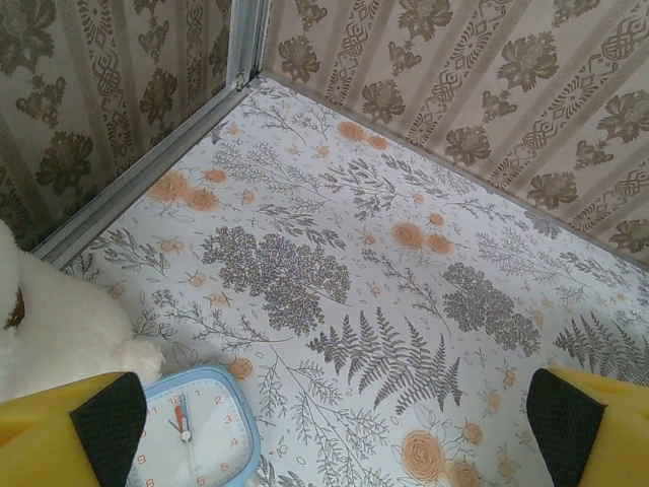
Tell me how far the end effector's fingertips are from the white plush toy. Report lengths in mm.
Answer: 210
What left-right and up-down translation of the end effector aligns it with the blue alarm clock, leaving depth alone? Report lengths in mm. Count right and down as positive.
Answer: [-92, 170]
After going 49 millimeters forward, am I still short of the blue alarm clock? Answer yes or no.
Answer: yes
